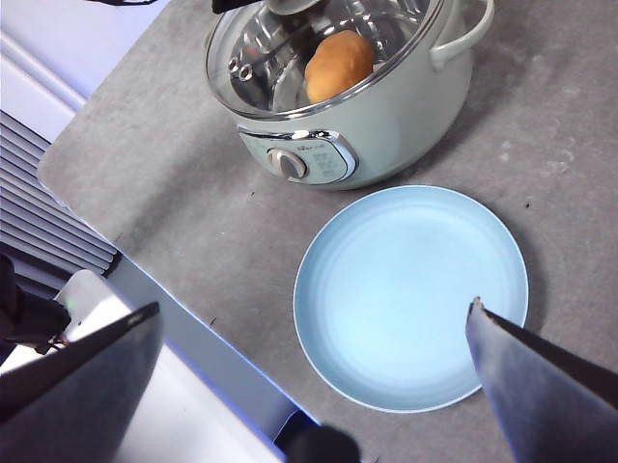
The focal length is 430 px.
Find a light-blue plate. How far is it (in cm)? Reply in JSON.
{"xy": [393, 270], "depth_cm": 40.4}
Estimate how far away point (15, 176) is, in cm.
134.5
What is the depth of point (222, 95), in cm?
41.4
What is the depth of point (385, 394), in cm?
35.5
